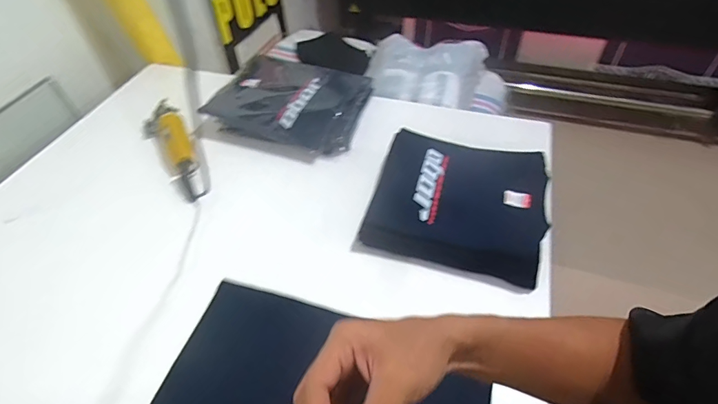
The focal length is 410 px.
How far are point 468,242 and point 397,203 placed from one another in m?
0.157

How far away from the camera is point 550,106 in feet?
7.778

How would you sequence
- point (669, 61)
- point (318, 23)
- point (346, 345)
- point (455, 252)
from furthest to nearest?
point (318, 23) > point (669, 61) > point (455, 252) > point (346, 345)

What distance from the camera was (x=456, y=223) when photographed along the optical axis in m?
0.796

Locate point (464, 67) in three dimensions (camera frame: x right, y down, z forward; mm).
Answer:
(326, -415, 1268)

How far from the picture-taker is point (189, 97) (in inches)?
44.92

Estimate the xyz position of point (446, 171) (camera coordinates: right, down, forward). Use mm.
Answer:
(184, -65, 871)

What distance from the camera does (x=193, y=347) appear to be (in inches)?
25.19

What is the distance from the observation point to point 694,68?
1950 millimetres

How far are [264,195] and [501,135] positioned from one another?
0.649 metres

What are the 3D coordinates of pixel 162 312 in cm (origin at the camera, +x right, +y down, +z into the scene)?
(-36.1, 20.3, 75.5)

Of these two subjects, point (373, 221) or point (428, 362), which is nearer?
point (428, 362)

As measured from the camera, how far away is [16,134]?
3.707 feet

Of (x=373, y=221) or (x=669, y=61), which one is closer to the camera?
(x=373, y=221)

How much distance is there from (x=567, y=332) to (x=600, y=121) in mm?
2407

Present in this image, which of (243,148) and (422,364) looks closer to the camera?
(422,364)

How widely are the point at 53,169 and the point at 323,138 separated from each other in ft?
2.112

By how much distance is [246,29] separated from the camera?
2.091 m

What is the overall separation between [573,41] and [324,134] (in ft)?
5.219

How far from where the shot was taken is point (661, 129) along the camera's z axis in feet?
7.311

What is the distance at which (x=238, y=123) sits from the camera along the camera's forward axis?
1.066 metres

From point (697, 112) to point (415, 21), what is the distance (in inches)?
59.84

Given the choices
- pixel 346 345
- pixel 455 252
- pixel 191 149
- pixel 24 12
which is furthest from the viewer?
pixel 24 12
